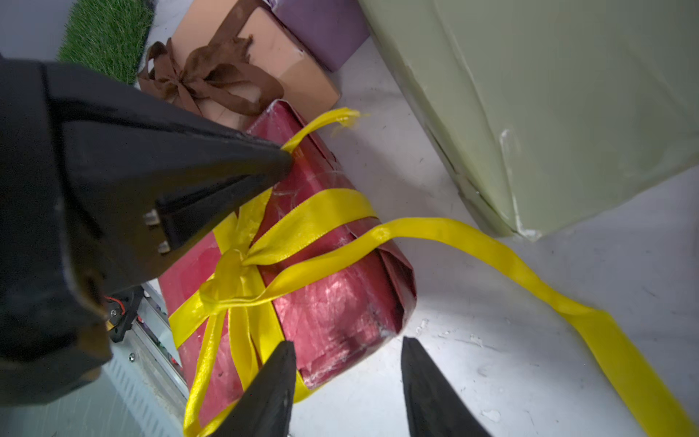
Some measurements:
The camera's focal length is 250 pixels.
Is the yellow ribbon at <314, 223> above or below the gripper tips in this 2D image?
above
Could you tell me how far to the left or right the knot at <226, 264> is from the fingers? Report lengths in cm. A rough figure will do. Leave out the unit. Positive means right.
-6
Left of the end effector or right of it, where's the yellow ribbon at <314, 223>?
left
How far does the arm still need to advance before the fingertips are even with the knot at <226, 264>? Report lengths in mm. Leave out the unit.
40
